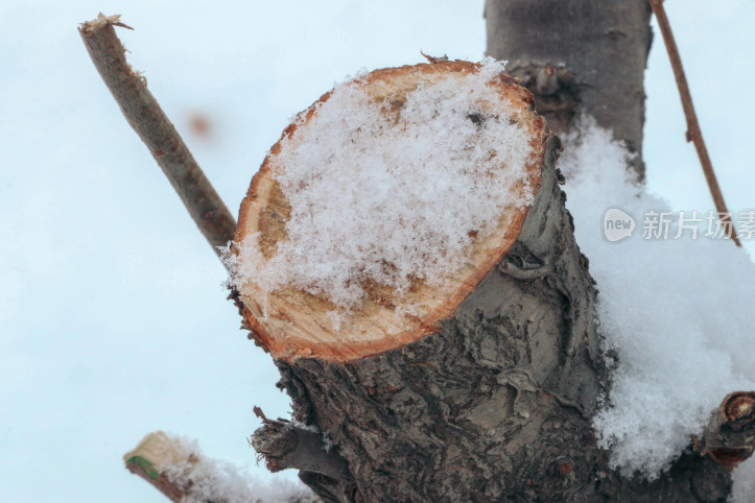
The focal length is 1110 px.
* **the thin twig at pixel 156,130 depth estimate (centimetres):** 40.4
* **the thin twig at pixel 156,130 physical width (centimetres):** 1.2
